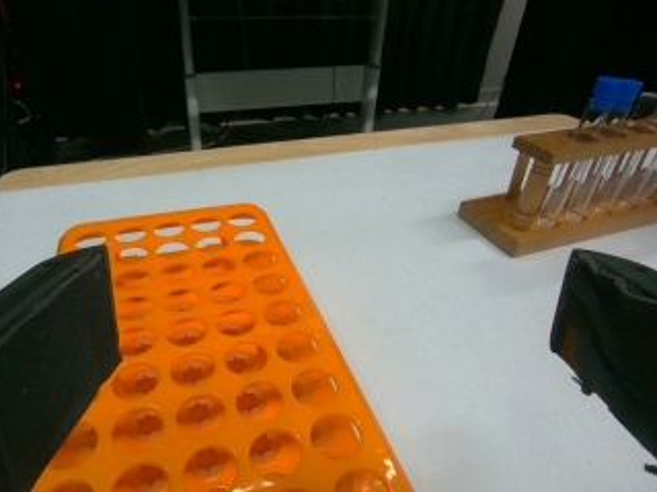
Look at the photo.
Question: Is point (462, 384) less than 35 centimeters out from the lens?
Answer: Yes.

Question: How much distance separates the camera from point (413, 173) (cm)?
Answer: 47.2 centimeters.

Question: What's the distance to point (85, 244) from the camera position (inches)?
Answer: 9.9 inches.

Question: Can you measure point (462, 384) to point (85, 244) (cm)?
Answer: 22.9 centimeters.

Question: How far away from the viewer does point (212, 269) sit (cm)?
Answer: 24.2 centimeters.

